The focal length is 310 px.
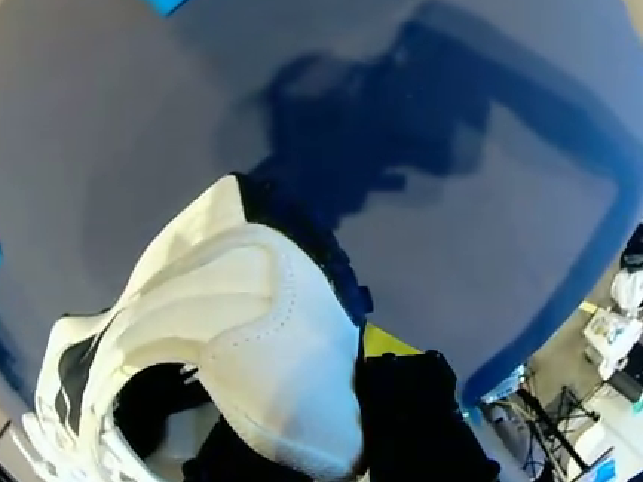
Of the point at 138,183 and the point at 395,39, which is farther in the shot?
the point at 138,183

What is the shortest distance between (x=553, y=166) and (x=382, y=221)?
235 mm

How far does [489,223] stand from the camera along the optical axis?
1.027 feet

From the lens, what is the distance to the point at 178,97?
25.2 centimetres

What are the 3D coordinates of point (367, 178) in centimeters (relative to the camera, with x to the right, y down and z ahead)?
(4.3, -5.9, 28.9)

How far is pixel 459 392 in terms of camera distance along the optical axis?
1.259ft

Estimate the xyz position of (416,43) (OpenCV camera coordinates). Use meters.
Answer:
(0.092, -0.193, 0.253)

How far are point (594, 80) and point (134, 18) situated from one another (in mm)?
591

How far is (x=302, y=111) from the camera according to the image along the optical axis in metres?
0.27

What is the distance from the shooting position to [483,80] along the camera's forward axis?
0.27m

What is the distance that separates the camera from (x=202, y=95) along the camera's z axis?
0.25m

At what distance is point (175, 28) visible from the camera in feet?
0.76

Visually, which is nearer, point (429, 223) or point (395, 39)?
point (395, 39)

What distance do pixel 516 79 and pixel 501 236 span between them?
185 mm

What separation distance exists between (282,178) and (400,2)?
217 millimetres

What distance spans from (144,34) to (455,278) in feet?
1.40

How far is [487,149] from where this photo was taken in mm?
289

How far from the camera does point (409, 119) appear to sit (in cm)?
27.5

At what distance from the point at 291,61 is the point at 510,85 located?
0.786ft

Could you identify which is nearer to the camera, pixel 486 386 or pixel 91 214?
pixel 91 214

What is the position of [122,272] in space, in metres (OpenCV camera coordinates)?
(-0.221, 0.040, 0.296)

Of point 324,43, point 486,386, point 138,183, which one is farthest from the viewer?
point 486,386

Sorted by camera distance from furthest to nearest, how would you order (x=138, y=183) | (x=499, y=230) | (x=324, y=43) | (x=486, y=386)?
(x=486, y=386), (x=499, y=230), (x=138, y=183), (x=324, y=43)
